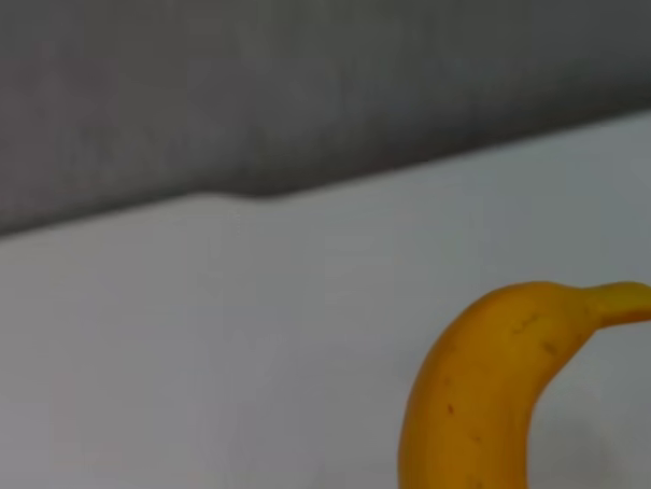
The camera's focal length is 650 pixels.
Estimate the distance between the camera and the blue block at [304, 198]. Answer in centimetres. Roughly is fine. I don't see a blue block.
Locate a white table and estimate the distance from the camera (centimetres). [196, 345], 34 centimetres
